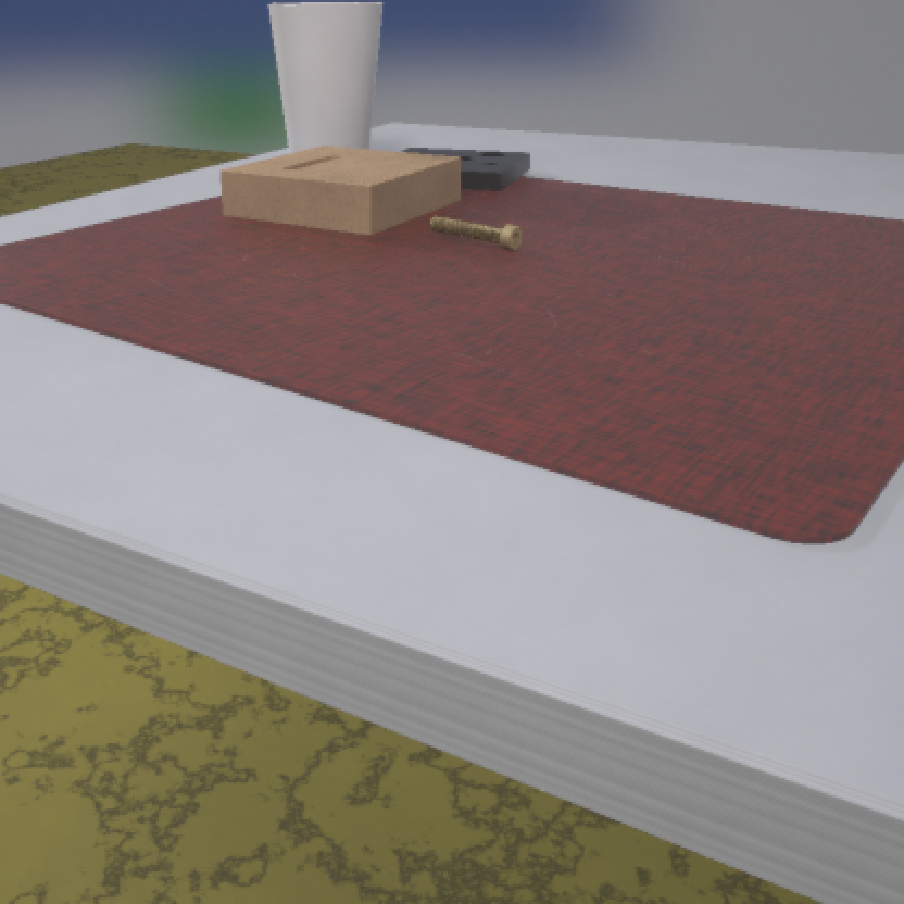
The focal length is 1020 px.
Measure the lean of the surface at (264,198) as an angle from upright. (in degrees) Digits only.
0
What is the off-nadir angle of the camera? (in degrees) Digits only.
65
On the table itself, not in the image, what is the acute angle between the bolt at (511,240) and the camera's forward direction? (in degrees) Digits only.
52
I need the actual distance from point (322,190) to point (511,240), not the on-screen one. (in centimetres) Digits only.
11
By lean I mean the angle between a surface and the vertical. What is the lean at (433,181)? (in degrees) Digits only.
0
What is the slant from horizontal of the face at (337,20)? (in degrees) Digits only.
84
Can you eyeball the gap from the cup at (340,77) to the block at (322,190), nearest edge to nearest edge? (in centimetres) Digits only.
4
